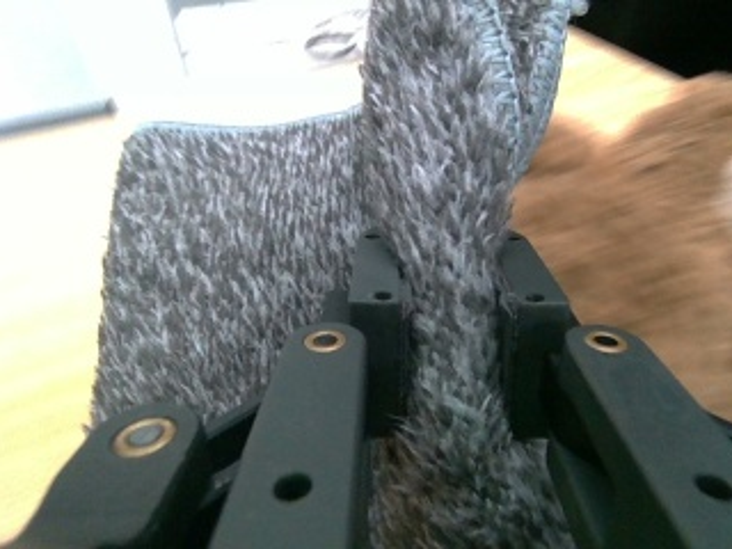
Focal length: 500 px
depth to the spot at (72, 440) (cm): 23
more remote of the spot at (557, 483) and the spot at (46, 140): spot at (46, 140)
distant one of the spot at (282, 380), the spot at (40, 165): spot at (40, 165)
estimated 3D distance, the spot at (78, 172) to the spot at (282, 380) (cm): 37
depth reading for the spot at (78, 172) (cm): 37
